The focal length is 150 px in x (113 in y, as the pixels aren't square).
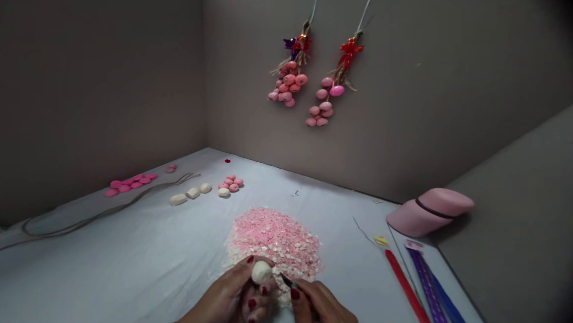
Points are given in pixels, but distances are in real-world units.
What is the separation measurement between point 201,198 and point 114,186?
227mm

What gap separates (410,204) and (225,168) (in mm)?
531

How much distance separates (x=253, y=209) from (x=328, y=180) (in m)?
0.327

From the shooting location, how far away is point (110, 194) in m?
0.300

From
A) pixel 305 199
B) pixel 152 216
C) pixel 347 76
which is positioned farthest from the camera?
pixel 305 199

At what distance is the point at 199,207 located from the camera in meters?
0.344

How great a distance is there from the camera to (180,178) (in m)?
0.413

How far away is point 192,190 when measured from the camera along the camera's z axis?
0.363m

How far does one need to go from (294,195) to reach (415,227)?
0.956 feet

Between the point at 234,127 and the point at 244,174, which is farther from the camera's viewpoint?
the point at 234,127

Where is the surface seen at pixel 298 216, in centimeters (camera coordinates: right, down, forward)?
(2.8, 18.7, 41.2)

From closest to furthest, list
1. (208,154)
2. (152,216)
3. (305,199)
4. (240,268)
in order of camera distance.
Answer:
1. (240,268)
2. (152,216)
3. (305,199)
4. (208,154)

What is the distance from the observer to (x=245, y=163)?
584mm

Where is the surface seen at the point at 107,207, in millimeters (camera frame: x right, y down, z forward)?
(-389, 137, 269)

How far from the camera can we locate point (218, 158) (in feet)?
1.878

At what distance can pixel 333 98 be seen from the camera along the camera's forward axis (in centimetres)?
45.4

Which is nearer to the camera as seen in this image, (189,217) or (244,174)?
(189,217)

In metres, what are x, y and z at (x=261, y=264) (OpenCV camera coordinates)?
(-0.035, 0.188, 0.210)

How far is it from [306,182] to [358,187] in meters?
0.171

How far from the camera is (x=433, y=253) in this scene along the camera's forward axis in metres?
0.429

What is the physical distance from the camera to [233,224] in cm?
33.2

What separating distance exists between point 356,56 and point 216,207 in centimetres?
55.7

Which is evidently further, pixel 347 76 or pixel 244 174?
pixel 244 174
